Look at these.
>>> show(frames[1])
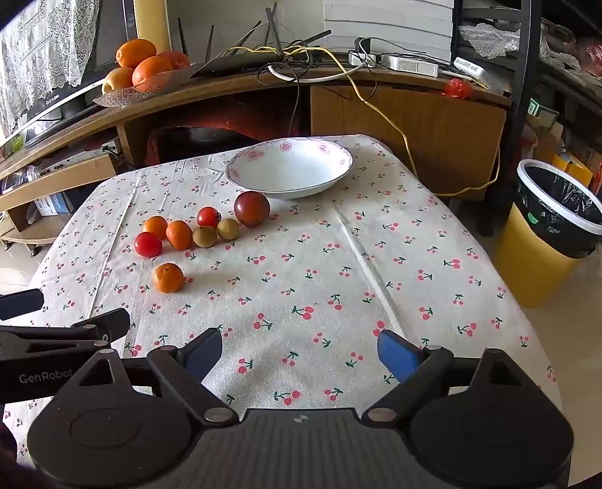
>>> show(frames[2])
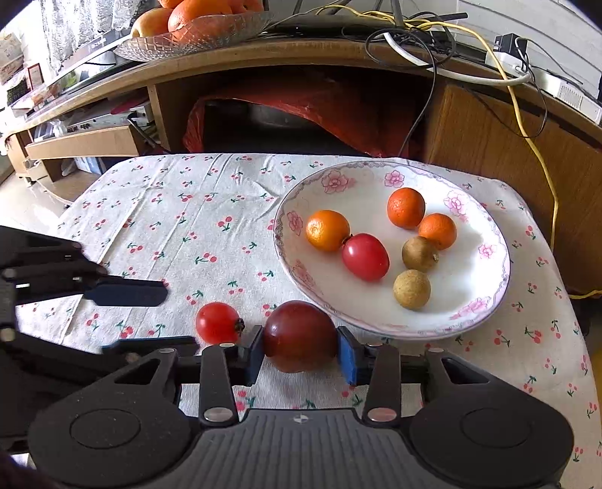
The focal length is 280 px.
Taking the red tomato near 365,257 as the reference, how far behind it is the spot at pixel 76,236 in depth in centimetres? 5.7 centimetres.
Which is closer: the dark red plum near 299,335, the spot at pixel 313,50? The dark red plum near 299,335.
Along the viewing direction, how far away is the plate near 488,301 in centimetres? 14.7 centimetres.
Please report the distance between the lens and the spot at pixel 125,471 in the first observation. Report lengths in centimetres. 3.1 centimetres.
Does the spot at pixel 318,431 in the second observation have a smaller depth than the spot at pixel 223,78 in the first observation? Yep.
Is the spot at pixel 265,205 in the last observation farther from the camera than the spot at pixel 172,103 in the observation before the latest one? Nope.
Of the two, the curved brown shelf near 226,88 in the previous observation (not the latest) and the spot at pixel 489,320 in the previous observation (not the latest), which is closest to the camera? The spot at pixel 489,320 in the previous observation (not the latest).
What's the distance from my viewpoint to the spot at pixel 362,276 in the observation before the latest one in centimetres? 25.9 centimetres.
